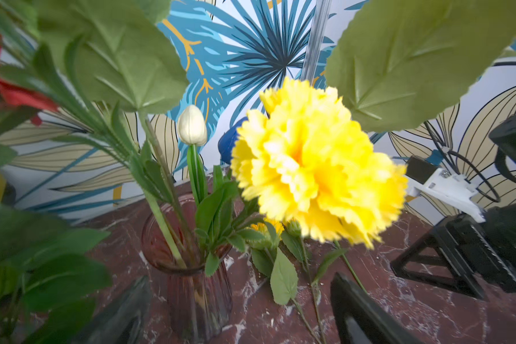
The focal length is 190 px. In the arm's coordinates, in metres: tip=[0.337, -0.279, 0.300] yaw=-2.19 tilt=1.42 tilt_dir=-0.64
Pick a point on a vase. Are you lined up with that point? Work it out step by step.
Vase: pixel (199, 295)
Going straight down, the gripper lands at: (240, 280)
Gap right in the picture ~ -0.036 m
Gap up in the picture ~ 0.060 m (measured parallel to the ground, though from here the point appears below the landing spot)
Picture right, in the arm's axes = (cos(yaw), sin(yaw)) = (cos(-2.19), sin(-2.19)) = (-0.580, -0.814)
Picture up, in the arm's axes = (-sin(yaw), cos(yaw)) = (0.814, -0.580)
Move = gap right * picture right + gap up * picture up = -0.036 * (-0.580, -0.814) + 0.060 * (0.814, -0.580) = (0.070, -0.005) m
Goal = tip + move = (0.337, -0.279) + (0.070, -0.005) = (0.407, -0.284) m
Length of the move = sqrt(0.070**2 + (-0.005)**2) = 0.070 m
Lined up (within 0.02 m)? 0.070 >= 0.02, so no
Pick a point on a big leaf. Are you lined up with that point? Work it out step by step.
Big leaf: pixel (130, 70)
Going straight down, the gripper lands at: (240, 280)
Gap right in the picture ~ -0.074 m
Gap up in the picture ~ 0.083 m
Picture right, in the arm's axes = (cos(yaw), sin(yaw)) = (cos(-2.19), sin(-2.19)) = (-0.580, -0.814)
Picture up, in the arm's axes = (-sin(yaw), cos(yaw)) = (0.814, -0.580)
Move = gap right * picture right + gap up * picture up = -0.074 * (-0.580, -0.814) + 0.083 * (0.814, -0.580) = (0.110, 0.012) m
Goal = tip + move = (0.337, -0.279) + (0.110, 0.012) = (0.447, -0.267) m
Length of the move = sqrt(0.110**2 + 0.012**2) = 0.111 m
Lined up (within 0.02 m)? 0.111 >= 0.02, so no
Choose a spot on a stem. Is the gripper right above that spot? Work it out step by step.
Stem: pixel (297, 305)
Going straight down, the gripper lands at: (240, 280)
Gap right in the picture ~ 0.127 m
Gap up in the picture ~ 0.101 m (measured parallel to the ground, though from here the point appears below the landing spot)
Picture right, in the arm's axes = (cos(yaw), sin(yaw)) = (cos(-2.19), sin(-2.19)) = (-0.580, -0.814)
Picture up, in the arm's axes = (-sin(yaw), cos(yaw)) = (0.814, -0.580)
Move = gap right * picture right + gap up * picture up = 0.127 * (-0.580, -0.814) + 0.101 * (0.814, -0.580) = (0.009, -0.162) m
Goal = tip + move = (0.337, -0.279) + (0.009, -0.162) = (0.346, -0.441) m
Length of the move = sqrt(0.009**2 + (-0.162)**2) = 0.162 m
Lined up (within 0.02 m)? 0.162 >= 0.02, so no
